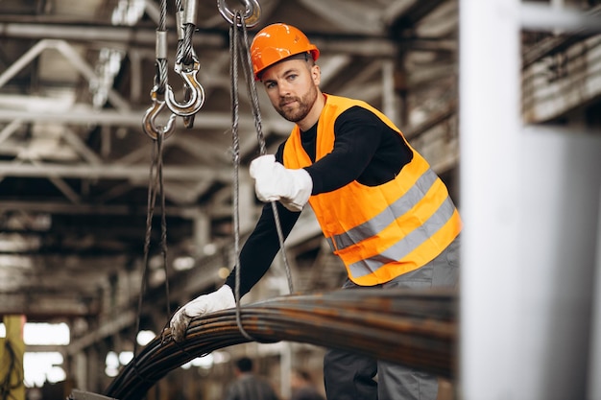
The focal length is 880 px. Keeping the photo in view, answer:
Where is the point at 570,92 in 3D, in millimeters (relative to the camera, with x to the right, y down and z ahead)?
(3029, -1205, 9836)

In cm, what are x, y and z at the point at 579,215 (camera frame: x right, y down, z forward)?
(57, 3, 178)

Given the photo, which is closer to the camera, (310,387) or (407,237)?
(407,237)

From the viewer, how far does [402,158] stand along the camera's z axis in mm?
3389

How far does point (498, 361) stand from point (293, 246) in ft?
57.7

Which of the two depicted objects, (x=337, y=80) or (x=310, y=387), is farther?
(x=337, y=80)

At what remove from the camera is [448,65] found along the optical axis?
53.8 feet

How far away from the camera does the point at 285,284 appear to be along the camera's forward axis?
20.3 m

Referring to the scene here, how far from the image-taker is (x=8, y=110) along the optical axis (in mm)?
16906

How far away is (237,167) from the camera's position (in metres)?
3.09

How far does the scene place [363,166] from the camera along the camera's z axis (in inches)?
117

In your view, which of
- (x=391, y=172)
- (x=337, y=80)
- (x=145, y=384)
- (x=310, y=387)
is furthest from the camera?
(x=337, y=80)

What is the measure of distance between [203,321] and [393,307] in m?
1.38

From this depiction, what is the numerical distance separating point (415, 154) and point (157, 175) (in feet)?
4.38

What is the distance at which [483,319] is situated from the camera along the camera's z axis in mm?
1684

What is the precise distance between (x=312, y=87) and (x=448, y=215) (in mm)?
753

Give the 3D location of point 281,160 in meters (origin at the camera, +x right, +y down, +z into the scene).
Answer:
(-0.08, -0.17, 3.79)

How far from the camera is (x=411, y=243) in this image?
3.45 meters

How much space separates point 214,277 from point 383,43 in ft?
35.9

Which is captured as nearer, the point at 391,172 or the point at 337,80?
the point at 391,172

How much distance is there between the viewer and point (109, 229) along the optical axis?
92.0ft

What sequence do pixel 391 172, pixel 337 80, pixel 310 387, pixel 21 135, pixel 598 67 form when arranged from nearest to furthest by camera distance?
pixel 391 172 → pixel 598 67 → pixel 310 387 → pixel 337 80 → pixel 21 135

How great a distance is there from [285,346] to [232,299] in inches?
650
